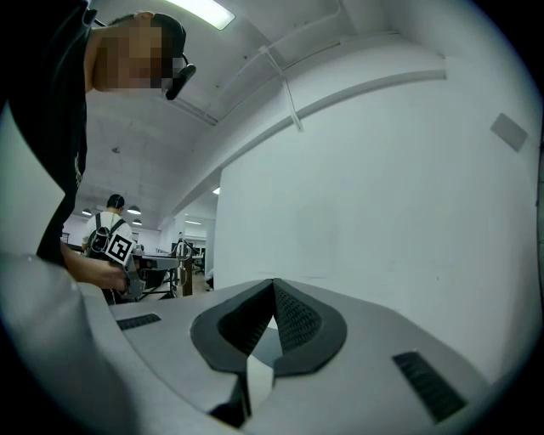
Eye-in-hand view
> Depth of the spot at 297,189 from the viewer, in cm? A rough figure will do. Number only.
75
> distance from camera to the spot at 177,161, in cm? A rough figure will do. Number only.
326
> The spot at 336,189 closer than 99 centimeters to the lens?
yes
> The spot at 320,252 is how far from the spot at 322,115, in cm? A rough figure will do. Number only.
89
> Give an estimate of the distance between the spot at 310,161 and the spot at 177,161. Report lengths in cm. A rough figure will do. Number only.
431
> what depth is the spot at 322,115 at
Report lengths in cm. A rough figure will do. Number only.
73
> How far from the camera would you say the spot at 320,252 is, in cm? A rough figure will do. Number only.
60
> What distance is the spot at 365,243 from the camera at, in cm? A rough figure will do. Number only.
48
